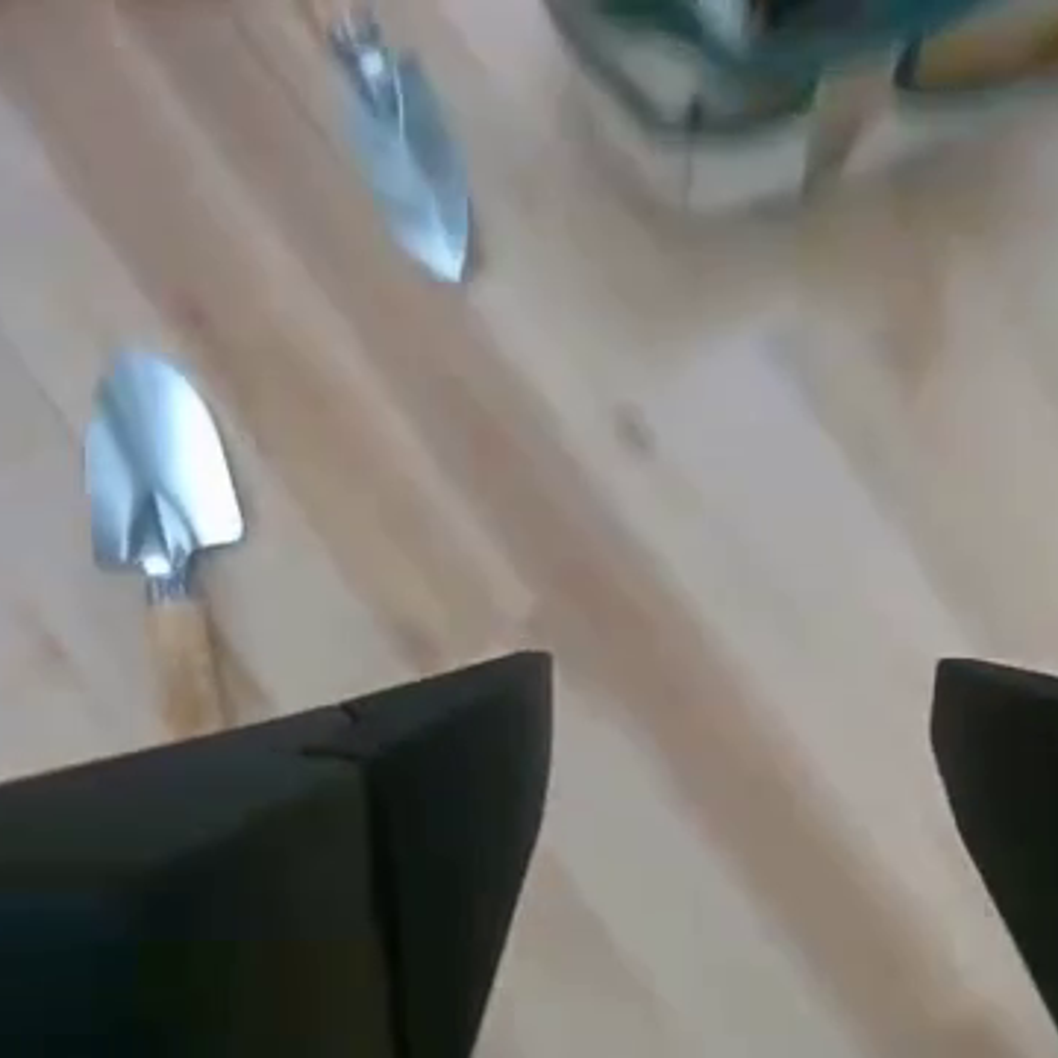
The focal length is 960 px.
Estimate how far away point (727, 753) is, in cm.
31.0
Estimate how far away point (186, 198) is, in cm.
30.4
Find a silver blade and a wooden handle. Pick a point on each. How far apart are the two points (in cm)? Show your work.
Silver blade: pixel (163, 495), depth ≈ 30.1 cm
Wooden handle: pixel (174, 615), depth ≈ 29.7 cm
Difference in the image plane ≈ 3.8 cm
Depth difference = 30.1 − 29.7 = 0.4 cm
Straight-line distance = √(difference in the image plane² + depth difference²) = √(3.8² + 0.4²) = 3.8 cm
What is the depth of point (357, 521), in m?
0.306
